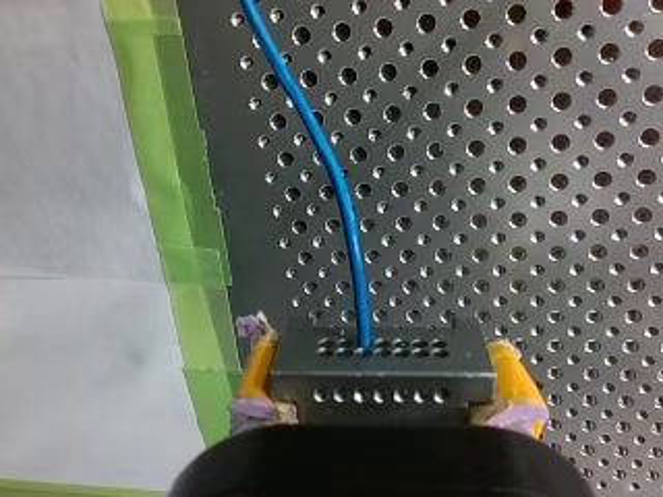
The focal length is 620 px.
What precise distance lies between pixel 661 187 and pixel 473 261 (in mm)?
100

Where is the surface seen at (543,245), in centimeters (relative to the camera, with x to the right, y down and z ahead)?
(11.2, -0.2, 32.1)

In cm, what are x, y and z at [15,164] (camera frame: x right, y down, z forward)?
(-18.6, -4.9, 38.6)

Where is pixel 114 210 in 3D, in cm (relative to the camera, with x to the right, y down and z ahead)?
(-12.7, -2.2, 37.9)

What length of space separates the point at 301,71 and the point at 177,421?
10.69 inches

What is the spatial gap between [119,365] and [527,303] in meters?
0.278

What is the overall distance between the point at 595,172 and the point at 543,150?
0.028m

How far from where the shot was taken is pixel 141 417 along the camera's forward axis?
459 mm

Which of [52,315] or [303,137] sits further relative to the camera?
[52,315]

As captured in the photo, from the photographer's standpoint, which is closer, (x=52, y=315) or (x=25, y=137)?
(x=25, y=137)

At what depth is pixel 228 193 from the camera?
0.352 m

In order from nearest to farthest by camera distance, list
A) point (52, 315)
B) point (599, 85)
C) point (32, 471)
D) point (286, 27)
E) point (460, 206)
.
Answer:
point (599, 85) → point (286, 27) → point (460, 206) → point (52, 315) → point (32, 471)

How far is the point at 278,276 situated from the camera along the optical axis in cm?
37.1

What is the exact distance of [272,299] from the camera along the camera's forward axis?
38.0cm

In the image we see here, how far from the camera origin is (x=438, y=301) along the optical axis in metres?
0.353

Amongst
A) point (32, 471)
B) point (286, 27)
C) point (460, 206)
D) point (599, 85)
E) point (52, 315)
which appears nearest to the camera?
point (599, 85)

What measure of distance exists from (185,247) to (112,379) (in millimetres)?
135

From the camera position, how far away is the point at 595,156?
0.966 feet

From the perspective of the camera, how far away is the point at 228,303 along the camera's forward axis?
15.30 inches

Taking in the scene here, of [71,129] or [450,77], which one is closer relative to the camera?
[450,77]

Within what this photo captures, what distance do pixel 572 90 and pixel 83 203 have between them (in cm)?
28.0

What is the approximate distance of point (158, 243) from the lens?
380 mm

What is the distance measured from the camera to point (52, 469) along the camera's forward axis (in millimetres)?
516
